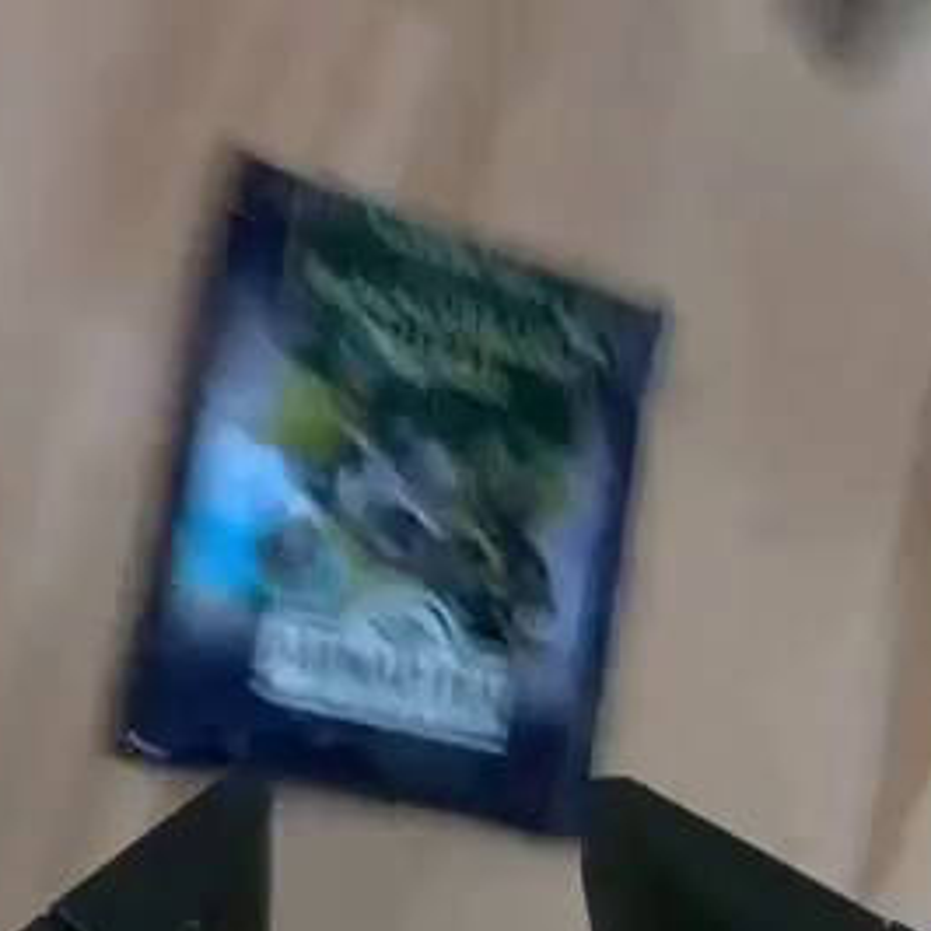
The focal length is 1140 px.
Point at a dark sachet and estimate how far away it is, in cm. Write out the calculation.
Position in the image: (390, 495)
Edges: (343, 788), (450, 231)
Span in the image = sqrt((450 - 343)^2 + (788 - 231)^2) = 567 px
Real span: about 7.7 cm
Distance from the camera = focal length * real span / span in the image = 1140 * 7.7 / 567 = 15.5 cm
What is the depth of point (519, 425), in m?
0.16
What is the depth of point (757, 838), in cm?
16.9
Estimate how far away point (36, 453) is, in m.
0.14
